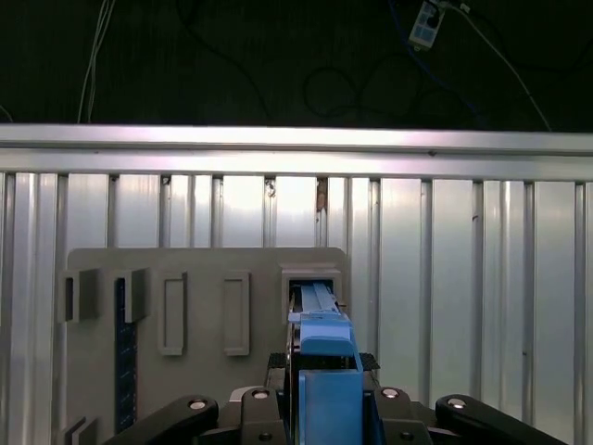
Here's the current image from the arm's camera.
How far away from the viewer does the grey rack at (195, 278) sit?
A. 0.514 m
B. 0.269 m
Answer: B.
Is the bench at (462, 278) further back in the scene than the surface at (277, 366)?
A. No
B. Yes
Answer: B.
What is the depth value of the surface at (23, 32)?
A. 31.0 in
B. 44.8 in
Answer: B.
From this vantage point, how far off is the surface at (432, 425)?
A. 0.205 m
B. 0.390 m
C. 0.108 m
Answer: C.
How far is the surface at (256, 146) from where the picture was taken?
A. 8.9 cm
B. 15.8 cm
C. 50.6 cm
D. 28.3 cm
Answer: D.
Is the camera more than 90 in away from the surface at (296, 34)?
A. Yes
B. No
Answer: B.
